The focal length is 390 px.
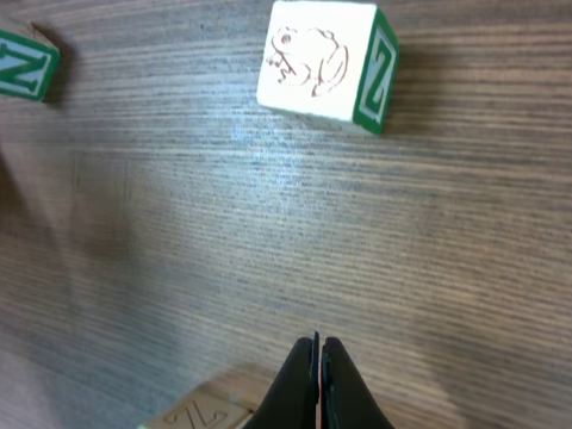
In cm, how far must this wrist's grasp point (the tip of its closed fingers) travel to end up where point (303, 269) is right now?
4.9

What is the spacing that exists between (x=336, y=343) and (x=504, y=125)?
0.079m

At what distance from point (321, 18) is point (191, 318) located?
12.7 centimetres

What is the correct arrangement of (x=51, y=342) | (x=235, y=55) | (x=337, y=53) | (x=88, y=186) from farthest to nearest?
1. (x=51, y=342)
2. (x=88, y=186)
3. (x=235, y=55)
4. (x=337, y=53)

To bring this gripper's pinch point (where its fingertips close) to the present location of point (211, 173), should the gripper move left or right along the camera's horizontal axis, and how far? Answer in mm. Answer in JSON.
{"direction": "left", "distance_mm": 38}

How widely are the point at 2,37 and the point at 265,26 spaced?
0.121 metres

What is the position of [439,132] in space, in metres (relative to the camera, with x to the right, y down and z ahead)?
(0.048, -0.025, 0.117)

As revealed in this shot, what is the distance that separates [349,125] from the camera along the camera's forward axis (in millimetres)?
109

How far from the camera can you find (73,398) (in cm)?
20.8

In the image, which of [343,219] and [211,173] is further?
[211,173]

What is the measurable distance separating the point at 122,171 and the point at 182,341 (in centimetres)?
8.1

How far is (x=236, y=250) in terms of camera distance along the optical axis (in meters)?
0.154

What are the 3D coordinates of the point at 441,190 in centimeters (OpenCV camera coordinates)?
(4.9, -0.8, 11.7)

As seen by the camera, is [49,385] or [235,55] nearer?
[235,55]

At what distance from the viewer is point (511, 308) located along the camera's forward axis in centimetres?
10.9

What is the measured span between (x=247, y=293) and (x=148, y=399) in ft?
0.256

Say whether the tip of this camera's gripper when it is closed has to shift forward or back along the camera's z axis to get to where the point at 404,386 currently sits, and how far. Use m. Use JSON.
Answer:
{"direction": "forward", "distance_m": 0.031}

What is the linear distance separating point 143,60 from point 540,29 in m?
0.151

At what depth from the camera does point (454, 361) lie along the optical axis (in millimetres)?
118

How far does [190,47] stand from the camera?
160 mm

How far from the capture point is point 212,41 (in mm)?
155

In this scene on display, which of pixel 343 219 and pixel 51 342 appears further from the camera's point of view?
pixel 51 342

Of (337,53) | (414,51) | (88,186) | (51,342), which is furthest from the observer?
(51,342)

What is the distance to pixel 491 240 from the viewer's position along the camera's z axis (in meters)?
0.111

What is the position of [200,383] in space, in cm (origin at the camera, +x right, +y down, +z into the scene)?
(-3.6, 7.2, 16.7)

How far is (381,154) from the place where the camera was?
0.411ft

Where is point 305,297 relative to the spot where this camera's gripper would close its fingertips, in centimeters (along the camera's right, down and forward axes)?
(-0.1, -0.4, 4.7)
